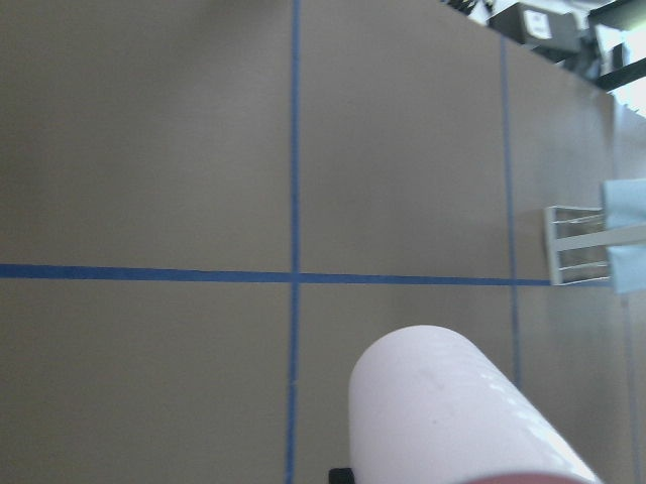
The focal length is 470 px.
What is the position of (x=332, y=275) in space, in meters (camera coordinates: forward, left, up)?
(0.505, -0.010, -0.033)

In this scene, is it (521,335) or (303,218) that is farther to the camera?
(521,335)

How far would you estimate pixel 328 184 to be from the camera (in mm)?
518

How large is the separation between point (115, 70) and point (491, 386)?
38.6 cm

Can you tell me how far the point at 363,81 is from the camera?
22.47 inches

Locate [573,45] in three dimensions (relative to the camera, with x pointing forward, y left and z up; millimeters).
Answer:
(1009, -540, 430)

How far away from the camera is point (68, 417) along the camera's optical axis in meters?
0.34

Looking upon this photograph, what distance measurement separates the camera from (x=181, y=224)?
0.41 metres

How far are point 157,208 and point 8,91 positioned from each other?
5.36 inches

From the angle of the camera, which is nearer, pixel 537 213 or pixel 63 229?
pixel 63 229

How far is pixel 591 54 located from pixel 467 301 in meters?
0.84

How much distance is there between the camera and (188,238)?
414 millimetres

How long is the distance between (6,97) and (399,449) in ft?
1.22

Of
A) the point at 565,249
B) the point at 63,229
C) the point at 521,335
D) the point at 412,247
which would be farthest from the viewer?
the point at 565,249

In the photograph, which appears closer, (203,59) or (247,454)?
(247,454)

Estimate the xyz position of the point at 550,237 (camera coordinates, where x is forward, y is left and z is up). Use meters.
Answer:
(0.778, -0.377, 0.012)

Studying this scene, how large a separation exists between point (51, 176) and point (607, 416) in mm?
941

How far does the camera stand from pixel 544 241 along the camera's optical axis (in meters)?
0.78

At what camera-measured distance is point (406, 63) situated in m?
0.62

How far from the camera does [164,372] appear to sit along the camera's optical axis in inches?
15.20

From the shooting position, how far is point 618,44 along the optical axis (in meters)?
1.28

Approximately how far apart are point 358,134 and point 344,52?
9.9cm

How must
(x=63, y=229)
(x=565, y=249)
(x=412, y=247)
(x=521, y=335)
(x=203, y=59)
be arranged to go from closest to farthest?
(x=63, y=229), (x=203, y=59), (x=412, y=247), (x=521, y=335), (x=565, y=249)
